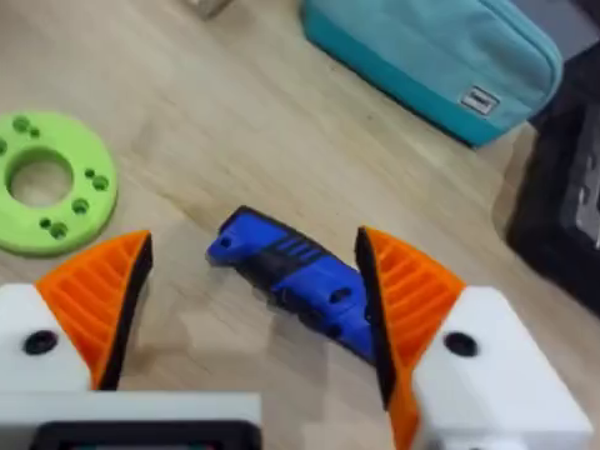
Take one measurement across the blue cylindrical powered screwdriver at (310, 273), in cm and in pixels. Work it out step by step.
Actual size ≈ 4.8 cm
Opposite edges: (286, 310), (326, 250)
Apparent size = √((326 - 286)² + (310 - 250)²) = 72 px
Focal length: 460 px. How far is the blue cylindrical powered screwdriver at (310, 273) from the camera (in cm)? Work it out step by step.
Distance = focal length × actual size / apparent size = 460 × 4.8 / 72 = 30.7 cm
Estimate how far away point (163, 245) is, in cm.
30.7
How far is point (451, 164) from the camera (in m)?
0.42
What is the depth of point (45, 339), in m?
0.13
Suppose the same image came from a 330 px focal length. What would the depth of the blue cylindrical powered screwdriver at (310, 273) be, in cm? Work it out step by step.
Distance = focal length × actual size / apparent size = 330 × 4.8 / 72 = 22.0 cm
